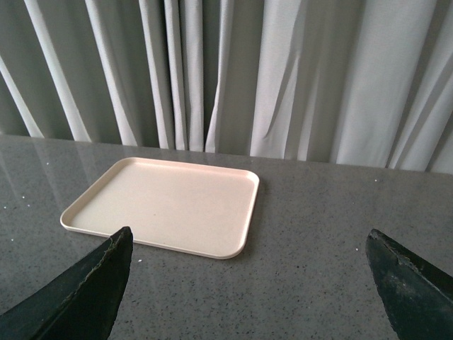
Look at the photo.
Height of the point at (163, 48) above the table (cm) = 23
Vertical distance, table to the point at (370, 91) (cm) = 17
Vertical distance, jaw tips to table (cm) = 24
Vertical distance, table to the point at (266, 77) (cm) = 19
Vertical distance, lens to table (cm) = 31
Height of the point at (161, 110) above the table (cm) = 10
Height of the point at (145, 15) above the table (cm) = 28
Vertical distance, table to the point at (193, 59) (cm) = 21
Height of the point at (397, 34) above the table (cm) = 26
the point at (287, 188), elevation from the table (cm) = 0
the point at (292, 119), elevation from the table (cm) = 10
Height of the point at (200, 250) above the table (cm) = 0
